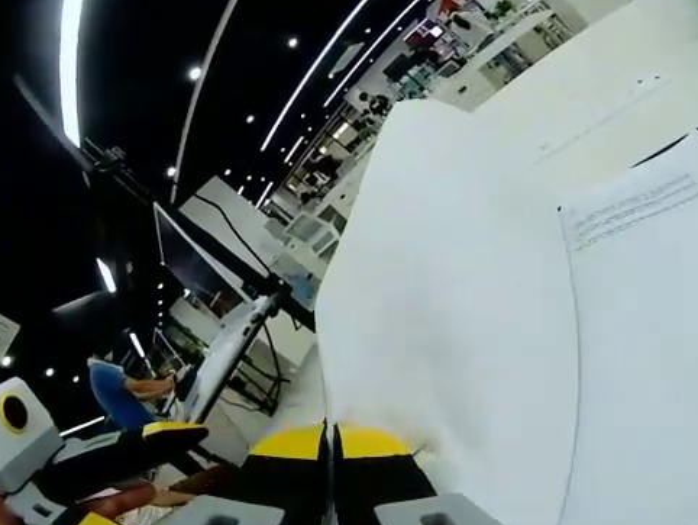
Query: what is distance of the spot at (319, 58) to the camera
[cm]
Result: From where the picture was taken, the spot at (319, 58) is about 428.8 cm away.
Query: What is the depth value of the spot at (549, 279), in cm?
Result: The spot at (549, 279) lies at roughly 20.0 cm from the camera.
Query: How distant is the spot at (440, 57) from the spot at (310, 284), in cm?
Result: As the crow flies, the spot at (310, 284) to the spot at (440, 57) is 377.3 cm.
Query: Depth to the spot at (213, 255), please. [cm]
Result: The spot at (213, 255) has a depth from the camera of 48.0 cm.
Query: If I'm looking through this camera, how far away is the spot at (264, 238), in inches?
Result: From the viewpoint of this photo, the spot at (264, 238) is 176.1 in away.
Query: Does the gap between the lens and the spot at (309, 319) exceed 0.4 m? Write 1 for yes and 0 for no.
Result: 1
